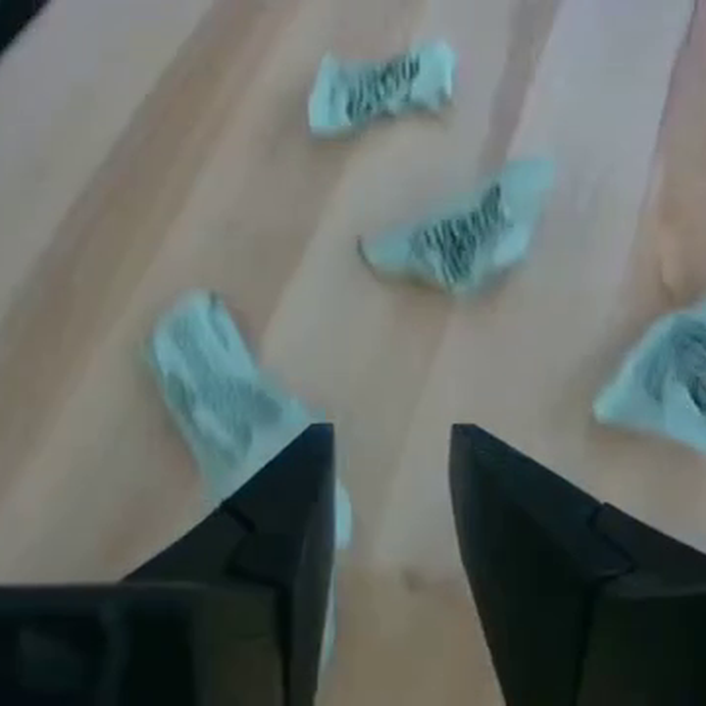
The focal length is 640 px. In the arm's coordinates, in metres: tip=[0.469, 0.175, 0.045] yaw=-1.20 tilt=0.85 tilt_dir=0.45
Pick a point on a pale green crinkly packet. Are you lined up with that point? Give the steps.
Pale green crinkly packet: at (455, 252)
Spot straight below the gripper: (410, 525)
Gap right in the image: about 0.015 m
Gap up in the image: about 0.072 m
Image right, in the arm's axes = (cos(yaw), sin(yaw)) = (cos(-1.20), sin(-1.20)) = (0.362, -0.932)
Image up, in the arm's axes = (-sin(yaw), cos(yaw)) = (0.932, 0.362)
Move = gap right * image right + gap up * image up = 0.015 * (0.362, -0.932) + 0.072 * (0.932, 0.362) = (0.073, 0.012) m
Target = tip + move = (0.469, 0.175) + (0.073, 0.012) = (0.542, 0.187) m
Length of the move = sqrt(0.073^2 + 0.012^2) = 0.074 m
Lined up (within 0.02 m)? 0.074 >= 0.02, so no
